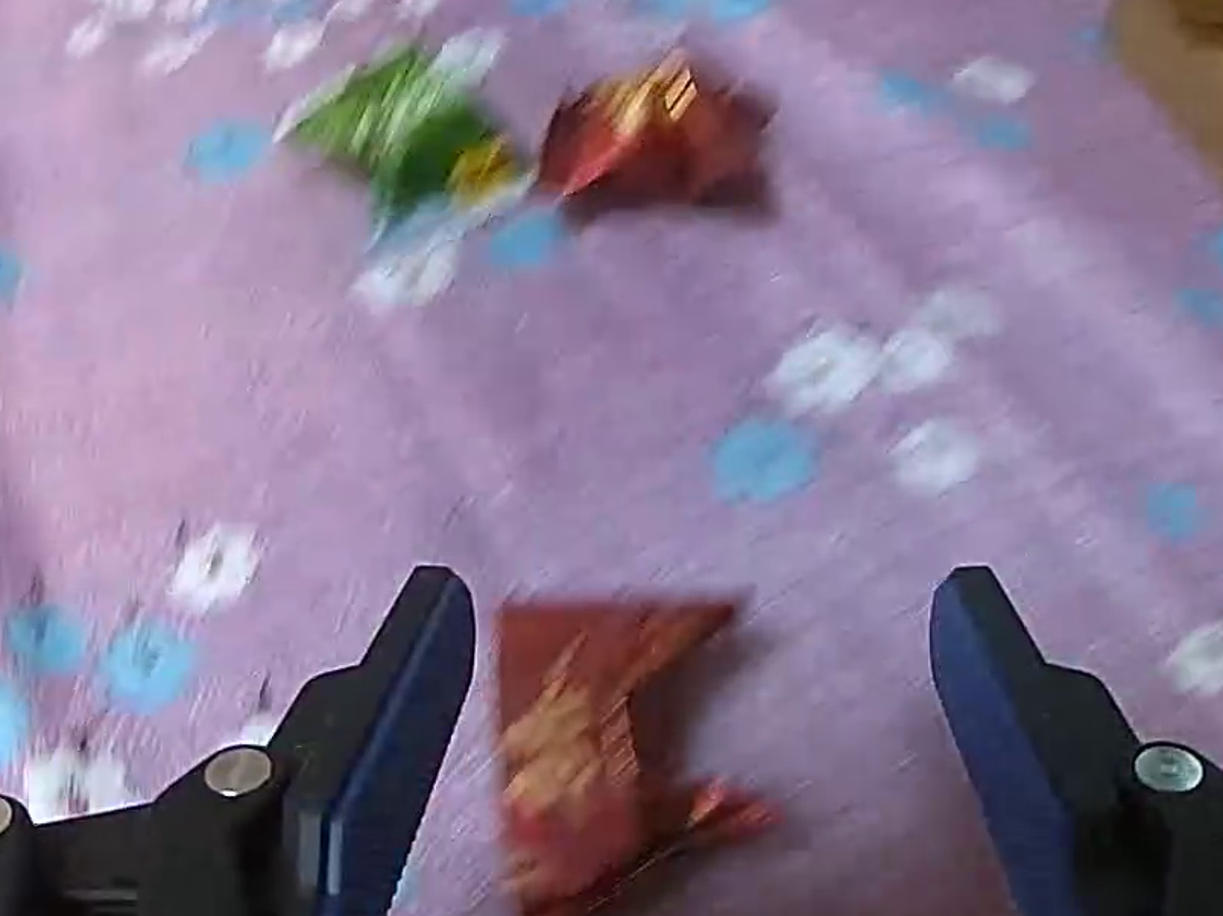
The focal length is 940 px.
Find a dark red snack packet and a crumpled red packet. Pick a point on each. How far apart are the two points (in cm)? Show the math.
Dark red snack packet: pixel (613, 743), depth ≈ 16.3 cm
Crumpled red packet: pixel (666, 128), depth ≈ 24.9 cm
Difference across the image ≈ 13.3 cm
Depth difference = 24.9 - 16.3 = 8.6 cm
Total distance = √(difference across the image² + depth difference²) = √(13.3² + 8.6²) = 15.8 cm
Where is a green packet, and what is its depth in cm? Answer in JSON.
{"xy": [407, 123], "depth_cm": 24.0}
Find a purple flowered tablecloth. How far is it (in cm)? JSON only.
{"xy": [862, 259], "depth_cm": 26.2}
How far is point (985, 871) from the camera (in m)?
0.159
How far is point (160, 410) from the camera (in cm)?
20.2
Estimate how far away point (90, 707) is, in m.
0.153
